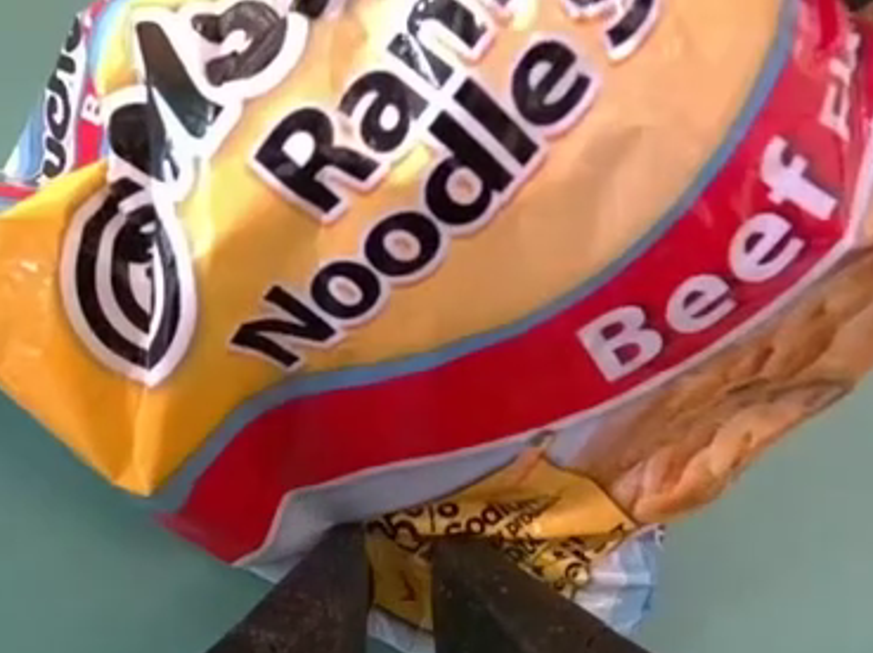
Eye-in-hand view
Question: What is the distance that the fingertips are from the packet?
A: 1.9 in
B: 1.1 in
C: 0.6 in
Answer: A

